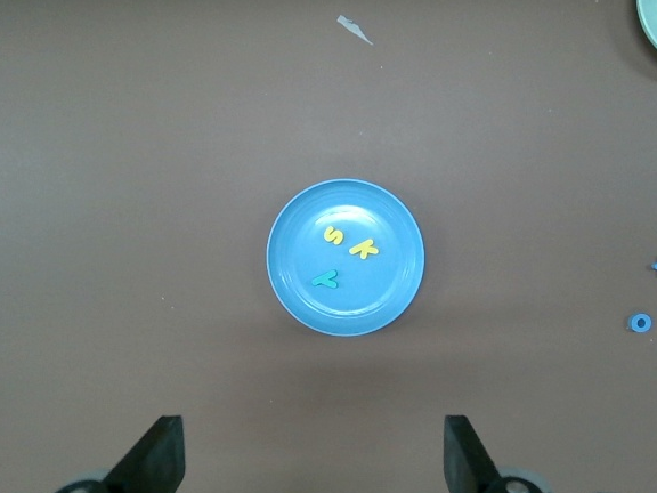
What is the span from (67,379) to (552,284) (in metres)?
0.673

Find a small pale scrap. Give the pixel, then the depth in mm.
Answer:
(356, 30), 558 mm

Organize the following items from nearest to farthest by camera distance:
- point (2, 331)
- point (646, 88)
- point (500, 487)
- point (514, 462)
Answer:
point (500, 487), point (646, 88), point (514, 462), point (2, 331)

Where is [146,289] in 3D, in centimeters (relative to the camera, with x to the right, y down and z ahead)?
(-24.6, 5.8, 60.5)

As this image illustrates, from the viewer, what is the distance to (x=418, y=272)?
54.7cm

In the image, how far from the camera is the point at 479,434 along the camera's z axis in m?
0.577

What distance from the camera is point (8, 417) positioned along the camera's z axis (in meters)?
0.635

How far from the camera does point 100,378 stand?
0.619 m

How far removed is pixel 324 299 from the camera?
0.575 metres

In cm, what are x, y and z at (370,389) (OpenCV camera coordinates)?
(5.6, 19.2, 58.6)

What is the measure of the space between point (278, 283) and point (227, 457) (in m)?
0.261

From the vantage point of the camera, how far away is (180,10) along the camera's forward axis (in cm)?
57.5

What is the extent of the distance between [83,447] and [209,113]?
1.642 feet

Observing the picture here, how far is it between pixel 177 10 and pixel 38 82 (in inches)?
8.25

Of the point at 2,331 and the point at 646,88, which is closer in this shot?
the point at 646,88

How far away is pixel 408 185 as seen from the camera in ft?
1.853

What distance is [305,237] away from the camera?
57.2cm

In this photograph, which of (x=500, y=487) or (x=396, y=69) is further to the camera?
(x=396, y=69)

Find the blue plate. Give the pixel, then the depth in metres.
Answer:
(288, 225), 0.566 metres
